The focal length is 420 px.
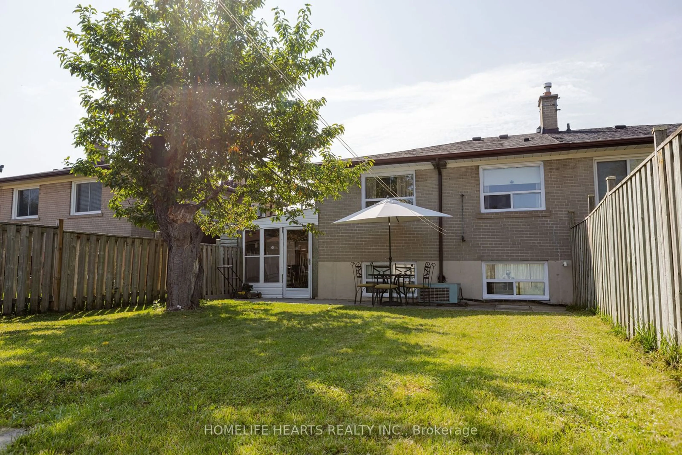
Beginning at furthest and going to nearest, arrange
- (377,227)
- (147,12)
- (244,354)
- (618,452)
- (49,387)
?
1. (377,227)
2. (147,12)
3. (244,354)
4. (49,387)
5. (618,452)

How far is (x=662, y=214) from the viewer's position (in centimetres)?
363

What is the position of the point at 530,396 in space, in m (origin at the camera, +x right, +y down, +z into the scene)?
(1.34, 1.19, 2.94)

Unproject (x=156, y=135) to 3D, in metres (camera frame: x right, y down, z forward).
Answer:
(-3.88, -1.94, 8.78)

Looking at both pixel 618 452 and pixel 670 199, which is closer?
pixel 618 452

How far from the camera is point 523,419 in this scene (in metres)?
2.50

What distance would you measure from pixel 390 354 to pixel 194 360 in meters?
2.01

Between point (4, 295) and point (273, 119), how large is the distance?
20.0 feet

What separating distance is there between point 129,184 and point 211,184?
1779 mm

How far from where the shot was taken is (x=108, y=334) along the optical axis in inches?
221

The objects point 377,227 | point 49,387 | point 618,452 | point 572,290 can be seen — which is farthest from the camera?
point 377,227

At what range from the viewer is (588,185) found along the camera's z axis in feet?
36.4

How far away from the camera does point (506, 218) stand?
11531 millimetres

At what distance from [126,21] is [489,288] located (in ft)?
35.4

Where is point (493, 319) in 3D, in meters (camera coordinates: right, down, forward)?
(2.77, 1.67, 7.58)

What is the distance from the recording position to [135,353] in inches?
174

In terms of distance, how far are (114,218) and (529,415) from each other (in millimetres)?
15214

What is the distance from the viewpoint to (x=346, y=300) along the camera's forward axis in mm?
12633

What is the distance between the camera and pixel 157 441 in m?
2.24

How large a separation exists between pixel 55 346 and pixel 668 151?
6.37 m

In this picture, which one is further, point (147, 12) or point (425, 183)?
point (425, 183)

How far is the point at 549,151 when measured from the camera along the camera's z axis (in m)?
11.2

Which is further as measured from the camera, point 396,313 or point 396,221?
point 396,221
